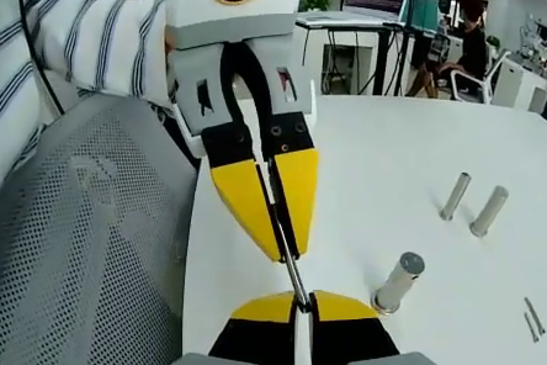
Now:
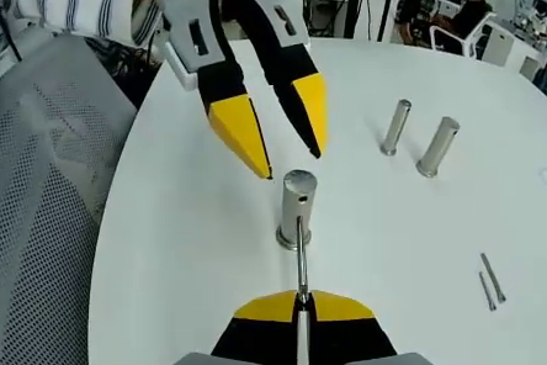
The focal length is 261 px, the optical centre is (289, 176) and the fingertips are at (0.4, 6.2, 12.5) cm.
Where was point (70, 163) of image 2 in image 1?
[132, 226]
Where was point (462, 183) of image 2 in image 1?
[506, 238]
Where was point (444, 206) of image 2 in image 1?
[494, 262]
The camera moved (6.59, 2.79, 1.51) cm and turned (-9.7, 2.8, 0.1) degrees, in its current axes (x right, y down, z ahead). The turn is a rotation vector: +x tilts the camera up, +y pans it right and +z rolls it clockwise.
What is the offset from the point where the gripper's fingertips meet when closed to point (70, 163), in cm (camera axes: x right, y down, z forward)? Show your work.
Same point in image 1: (132, 226)
Lens distortion: too large to triangulate
Depth ~ 20.5 cm
Right of the camera ~ -23.4 cm
Down from the camera ~ -1.4 cm
Offset = (right, down, depth) - fingertips = (-23.4, -1.4, 20.5) - (0.4, 6.2, 12.5) = (-23.8, -7.6, 8.0) cm
Between the fingers? no
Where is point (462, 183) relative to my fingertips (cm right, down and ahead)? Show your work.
Same point in image 1: (506, 238)
Lens distortion: too large to triangulate
Depth ~ 24.3 cm
Right of the camera ~ 19.1 cm
Down from the camera ~ 0.8 cm
Offset = (right, down, depth) - fingertips = (19.1, 0.8, 24.3) - (0.4, 6.2, 12.5) = (18.7, -5.4, 11.8) cm
Between the fingers? no
